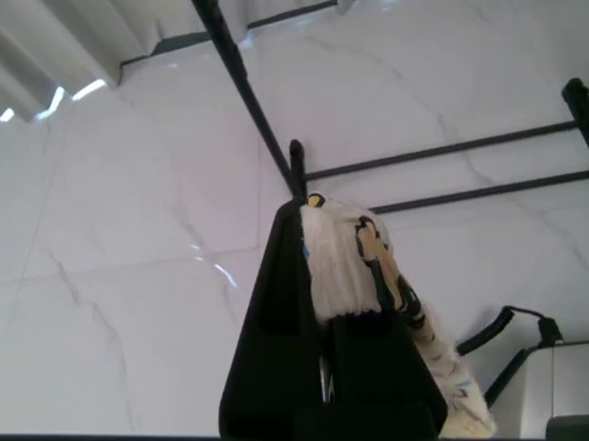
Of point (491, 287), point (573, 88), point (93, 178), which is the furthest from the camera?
point (93, 178)

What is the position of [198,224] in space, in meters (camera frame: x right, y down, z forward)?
(-0.279, 0.013, 1.145)

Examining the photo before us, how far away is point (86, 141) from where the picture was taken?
1.438 meters

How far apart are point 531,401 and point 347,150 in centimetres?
75.3

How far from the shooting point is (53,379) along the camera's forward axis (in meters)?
1.025

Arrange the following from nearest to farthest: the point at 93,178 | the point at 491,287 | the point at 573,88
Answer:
the point at 491,287, the point at 573,88, the point at 93,178

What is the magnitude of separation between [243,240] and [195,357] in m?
0.322

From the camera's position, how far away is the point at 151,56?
1555 millimetres

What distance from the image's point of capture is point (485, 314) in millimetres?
856

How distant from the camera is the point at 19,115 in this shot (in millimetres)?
1556

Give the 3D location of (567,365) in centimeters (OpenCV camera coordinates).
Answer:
(38.0, 20.3, 57.0)

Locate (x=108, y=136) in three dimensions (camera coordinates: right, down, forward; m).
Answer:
(-0.677, -0.307, 1.419)

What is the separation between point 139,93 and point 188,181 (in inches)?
20.37

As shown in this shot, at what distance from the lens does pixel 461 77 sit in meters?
1.156

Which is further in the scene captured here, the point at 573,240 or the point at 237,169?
the point at 237,169

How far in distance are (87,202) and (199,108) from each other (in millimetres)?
495

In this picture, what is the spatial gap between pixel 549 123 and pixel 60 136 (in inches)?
63.27

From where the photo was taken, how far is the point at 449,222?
0.967 metres

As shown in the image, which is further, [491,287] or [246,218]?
[246,218]

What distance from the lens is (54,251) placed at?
4.052 ft

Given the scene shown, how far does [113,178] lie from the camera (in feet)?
4.330

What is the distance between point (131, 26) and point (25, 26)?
35.8cm

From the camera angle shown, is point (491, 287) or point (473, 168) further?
point (473, 168)
